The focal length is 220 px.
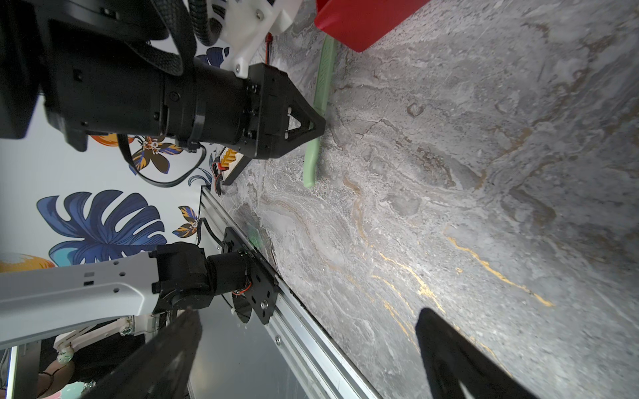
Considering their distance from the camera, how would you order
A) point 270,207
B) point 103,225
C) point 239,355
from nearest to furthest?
point 270,207, point 239,355, point 103,225

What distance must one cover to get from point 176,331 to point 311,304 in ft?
0.779

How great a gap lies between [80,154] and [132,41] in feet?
1.508

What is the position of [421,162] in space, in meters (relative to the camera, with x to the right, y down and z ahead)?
(0.096, -0.027, 0.192)

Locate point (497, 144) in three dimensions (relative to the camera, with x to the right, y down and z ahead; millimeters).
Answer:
(130, -33, 155)

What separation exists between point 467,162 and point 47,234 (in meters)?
0.708

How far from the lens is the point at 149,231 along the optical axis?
0.565 m

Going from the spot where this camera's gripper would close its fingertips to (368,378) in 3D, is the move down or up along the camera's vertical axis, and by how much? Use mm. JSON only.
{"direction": "down", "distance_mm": 123}

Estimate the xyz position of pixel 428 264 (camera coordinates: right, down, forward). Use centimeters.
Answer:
(9.9, 5.4, 18.7)

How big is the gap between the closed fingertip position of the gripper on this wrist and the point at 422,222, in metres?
0.138

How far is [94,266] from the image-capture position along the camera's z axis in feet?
0.898

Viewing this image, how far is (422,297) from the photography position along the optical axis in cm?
18.9

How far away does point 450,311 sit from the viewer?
17.4 cm

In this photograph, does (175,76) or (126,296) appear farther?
(126,296)

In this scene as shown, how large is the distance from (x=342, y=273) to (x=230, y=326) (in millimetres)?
340

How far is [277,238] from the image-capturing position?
353 mm

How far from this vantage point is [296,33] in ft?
1.058

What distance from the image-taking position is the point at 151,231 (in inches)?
22.29

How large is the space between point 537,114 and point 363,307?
201mm

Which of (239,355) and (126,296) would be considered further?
(239,355)

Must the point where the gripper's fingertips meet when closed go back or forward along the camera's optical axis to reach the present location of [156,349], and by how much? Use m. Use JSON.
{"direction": "back", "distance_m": 0.026}

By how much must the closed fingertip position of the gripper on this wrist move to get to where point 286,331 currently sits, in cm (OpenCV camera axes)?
(-3.5, 13.5, 23.1)

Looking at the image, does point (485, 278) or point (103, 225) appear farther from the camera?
point (103, 225)

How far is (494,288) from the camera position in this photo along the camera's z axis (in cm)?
15.4

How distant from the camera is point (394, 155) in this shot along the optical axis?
0.210 meters

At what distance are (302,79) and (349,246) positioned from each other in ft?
0.722

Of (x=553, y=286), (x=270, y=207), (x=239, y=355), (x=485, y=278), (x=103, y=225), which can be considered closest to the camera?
(x=553, y=286)
